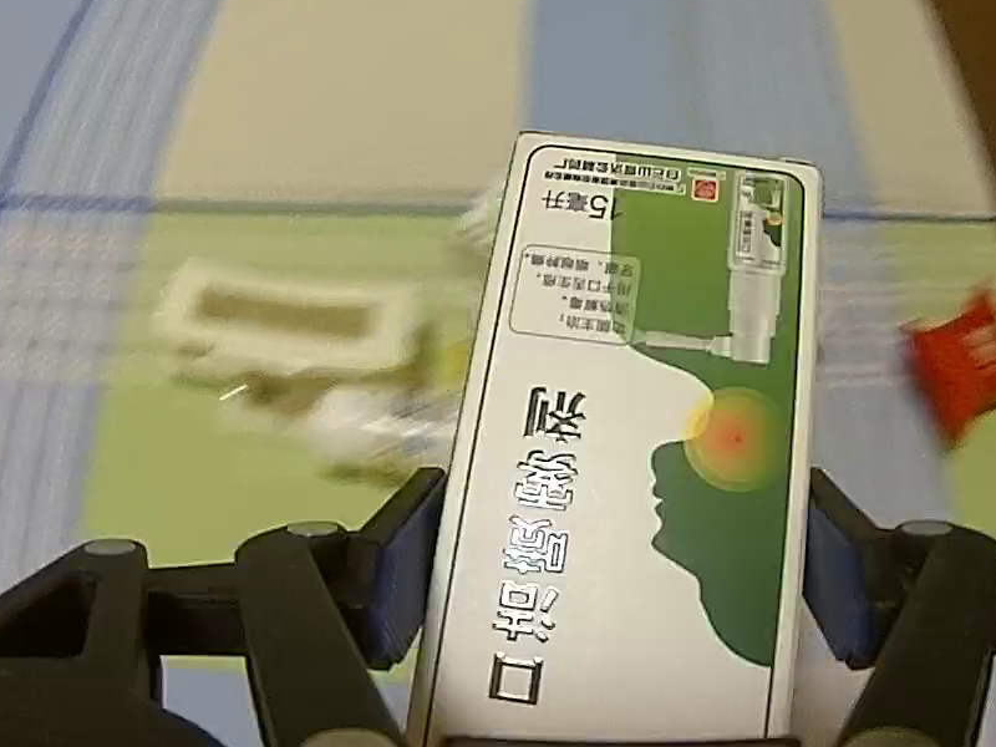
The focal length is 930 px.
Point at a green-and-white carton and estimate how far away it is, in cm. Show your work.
Location: (621, 532)
Endpoints: (456, 445), (807, 476)
Size in pixels = √((807 - 456)² + (476 - 445)²) = 352 px
Real size ≈ 5.3 cm
Depth = focal length · real size / size in pixels = 930 · 5.3 / 352 = 14.0 cm
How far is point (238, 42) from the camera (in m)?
0.380
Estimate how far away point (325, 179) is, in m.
0.347
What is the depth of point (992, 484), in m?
0.314
